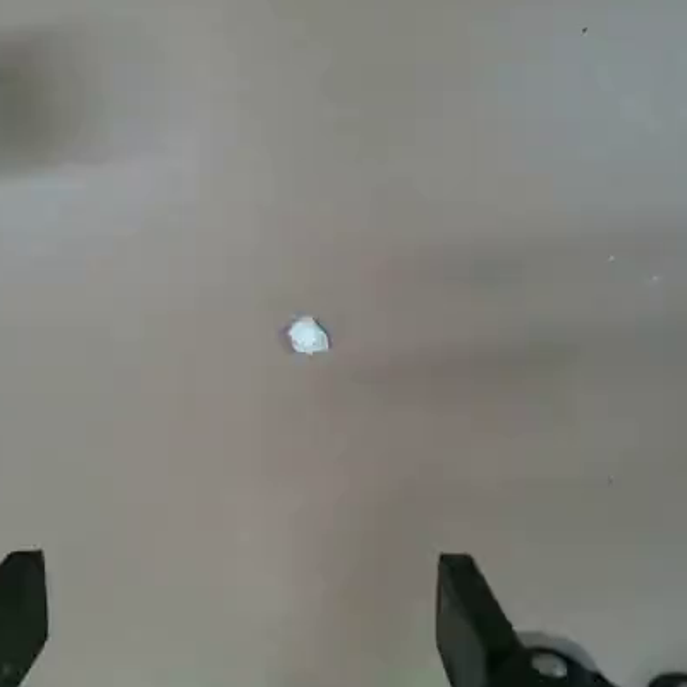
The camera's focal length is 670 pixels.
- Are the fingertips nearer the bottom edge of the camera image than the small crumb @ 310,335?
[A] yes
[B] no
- [A] yes
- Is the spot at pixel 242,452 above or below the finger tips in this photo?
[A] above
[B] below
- [A] above
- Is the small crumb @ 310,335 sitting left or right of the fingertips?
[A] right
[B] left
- [A] right
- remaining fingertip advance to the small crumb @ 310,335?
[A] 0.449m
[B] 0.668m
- [A] 0.449m
